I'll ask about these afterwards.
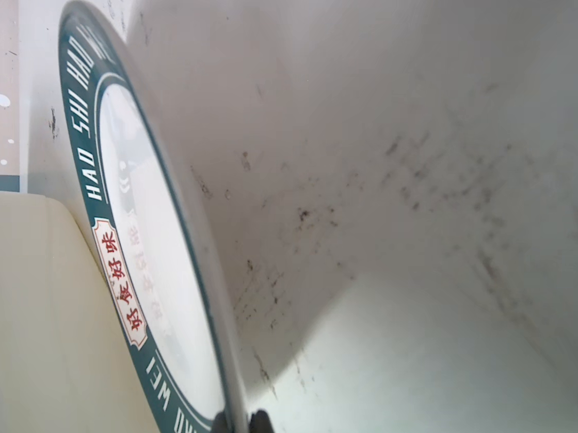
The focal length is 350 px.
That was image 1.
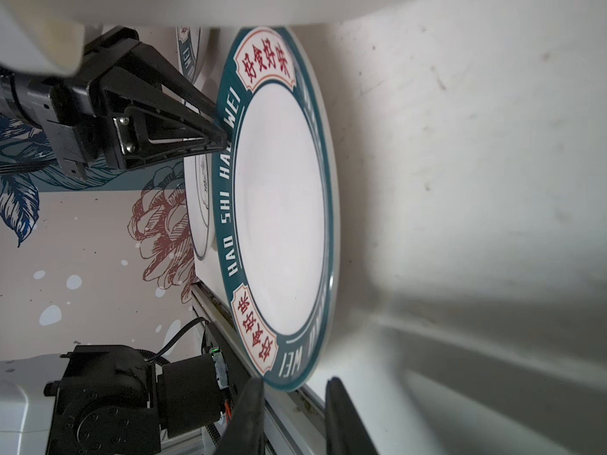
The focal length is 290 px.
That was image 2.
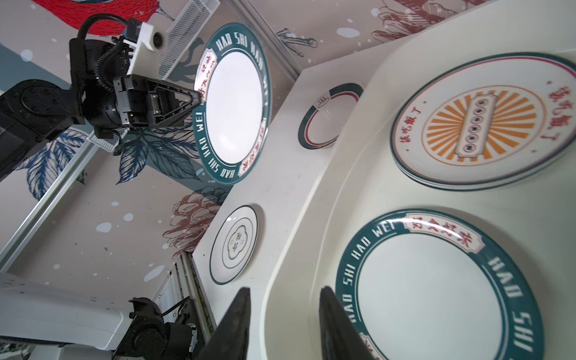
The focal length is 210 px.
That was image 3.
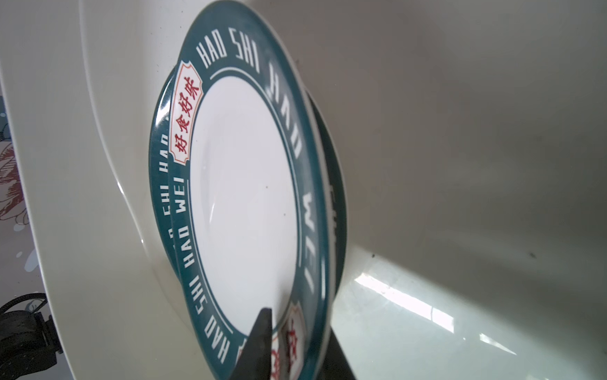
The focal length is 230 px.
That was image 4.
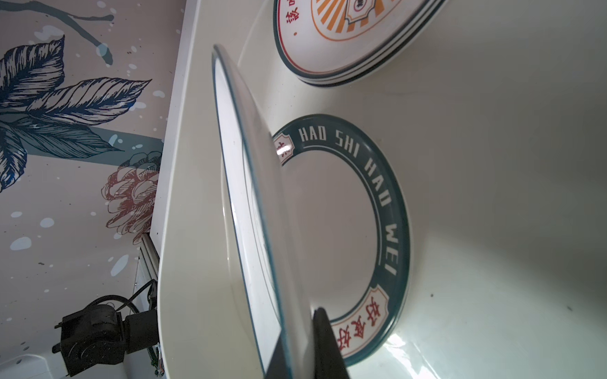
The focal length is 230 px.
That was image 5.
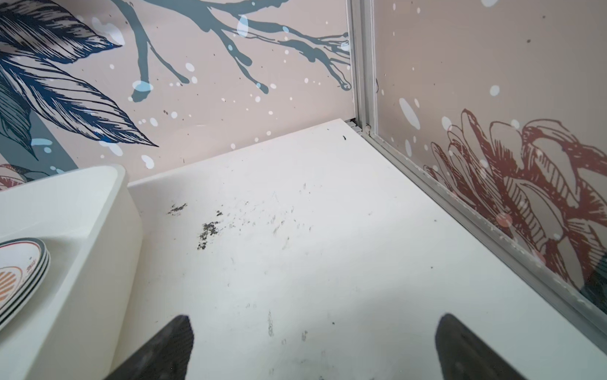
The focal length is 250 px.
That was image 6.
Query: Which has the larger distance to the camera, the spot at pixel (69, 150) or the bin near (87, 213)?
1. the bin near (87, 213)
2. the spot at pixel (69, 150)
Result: 2
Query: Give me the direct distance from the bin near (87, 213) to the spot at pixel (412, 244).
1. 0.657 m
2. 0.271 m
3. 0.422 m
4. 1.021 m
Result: 3
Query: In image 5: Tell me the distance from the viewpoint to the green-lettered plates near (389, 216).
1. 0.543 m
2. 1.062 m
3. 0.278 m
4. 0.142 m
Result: 4
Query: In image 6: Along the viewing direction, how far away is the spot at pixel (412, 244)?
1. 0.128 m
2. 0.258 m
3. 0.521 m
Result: 2
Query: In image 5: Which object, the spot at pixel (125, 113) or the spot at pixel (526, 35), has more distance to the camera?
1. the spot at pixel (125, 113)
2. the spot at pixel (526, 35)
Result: 1
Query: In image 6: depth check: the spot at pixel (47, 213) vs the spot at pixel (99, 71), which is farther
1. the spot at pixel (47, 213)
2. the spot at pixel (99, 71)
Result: 2
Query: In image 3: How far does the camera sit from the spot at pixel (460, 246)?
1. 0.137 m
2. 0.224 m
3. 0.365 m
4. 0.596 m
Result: 2
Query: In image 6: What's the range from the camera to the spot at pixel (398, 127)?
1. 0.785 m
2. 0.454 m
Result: 2
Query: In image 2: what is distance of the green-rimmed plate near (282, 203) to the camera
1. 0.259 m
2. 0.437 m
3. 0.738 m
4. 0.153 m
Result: 4
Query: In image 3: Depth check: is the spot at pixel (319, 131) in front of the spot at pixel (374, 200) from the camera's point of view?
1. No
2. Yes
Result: 1
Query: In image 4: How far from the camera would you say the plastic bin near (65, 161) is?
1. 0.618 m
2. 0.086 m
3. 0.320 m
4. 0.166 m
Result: 4
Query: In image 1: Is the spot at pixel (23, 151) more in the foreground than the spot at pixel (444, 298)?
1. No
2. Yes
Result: 1
